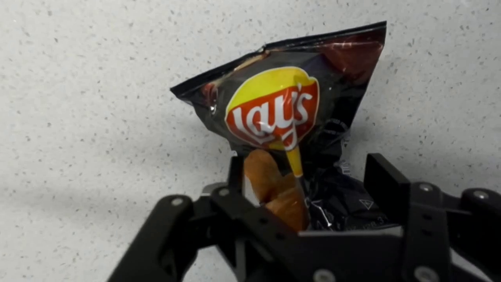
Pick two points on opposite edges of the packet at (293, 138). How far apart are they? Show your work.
Physical size ~ 9.6 cm
Edge pixels: (275, 42), (306, 206)
Size in pixels = sqrt((306 - 275)**2 + (206 - 42)**2) = 167 px
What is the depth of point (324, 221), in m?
0.16
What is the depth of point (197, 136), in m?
0.21
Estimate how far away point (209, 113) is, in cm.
16.8
